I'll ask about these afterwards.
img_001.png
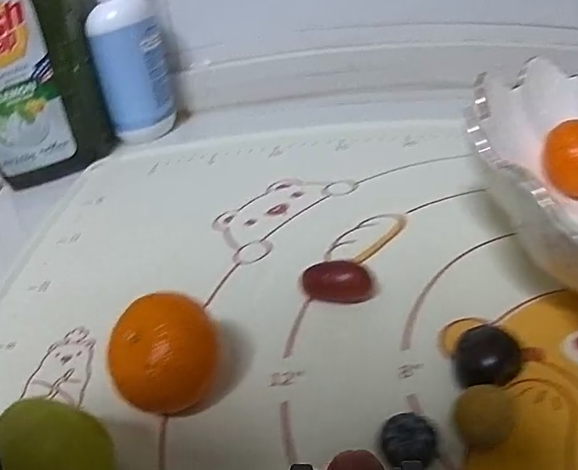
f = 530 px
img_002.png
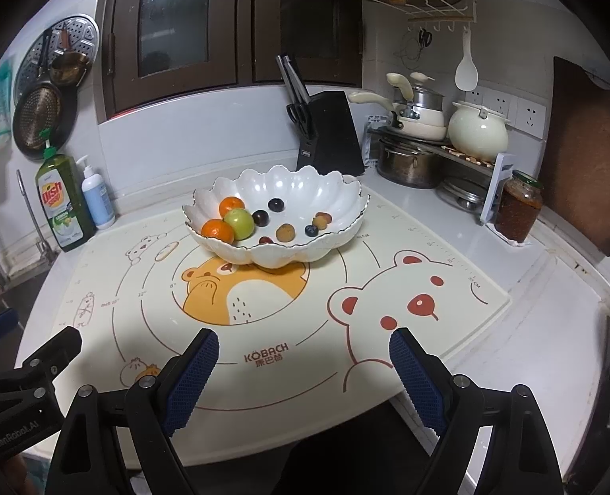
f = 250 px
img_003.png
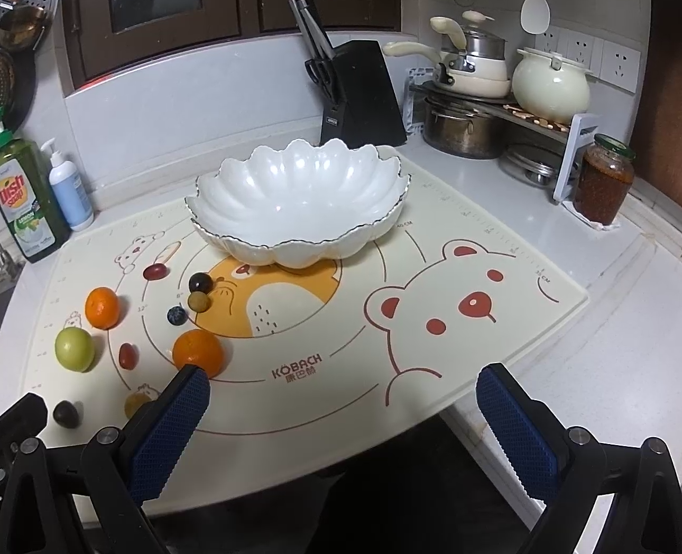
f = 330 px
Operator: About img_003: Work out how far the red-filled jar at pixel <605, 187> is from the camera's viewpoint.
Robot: Its depth is about 39.1 cm.
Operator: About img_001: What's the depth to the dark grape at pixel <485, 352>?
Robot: Estimated at 17.8 cm.
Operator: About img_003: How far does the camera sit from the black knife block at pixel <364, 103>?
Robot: It's 56.0 cm away.
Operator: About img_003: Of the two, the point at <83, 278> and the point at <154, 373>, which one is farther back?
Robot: The point at <83, 278>, by depth.
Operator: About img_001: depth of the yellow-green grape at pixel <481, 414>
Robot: Estimated at 15.9 cm.
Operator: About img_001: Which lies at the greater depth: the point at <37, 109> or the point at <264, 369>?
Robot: The point at <37, 109> is further.
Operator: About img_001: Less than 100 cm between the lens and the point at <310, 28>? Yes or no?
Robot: yes
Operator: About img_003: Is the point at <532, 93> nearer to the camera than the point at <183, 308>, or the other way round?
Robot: That's the point at <183, 308>.
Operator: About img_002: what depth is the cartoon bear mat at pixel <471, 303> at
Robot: The depth is 26.9 cm.
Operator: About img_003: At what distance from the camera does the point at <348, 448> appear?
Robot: About 22.3 cm.
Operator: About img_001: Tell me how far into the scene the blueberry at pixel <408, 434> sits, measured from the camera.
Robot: Maybe 16.1 cm.
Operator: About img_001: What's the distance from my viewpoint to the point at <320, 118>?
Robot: Around 44.3 cm.
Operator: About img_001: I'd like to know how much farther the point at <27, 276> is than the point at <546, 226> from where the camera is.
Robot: About 14.3 cm.
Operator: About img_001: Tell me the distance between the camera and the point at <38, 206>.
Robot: It's about 40.7 cm away.
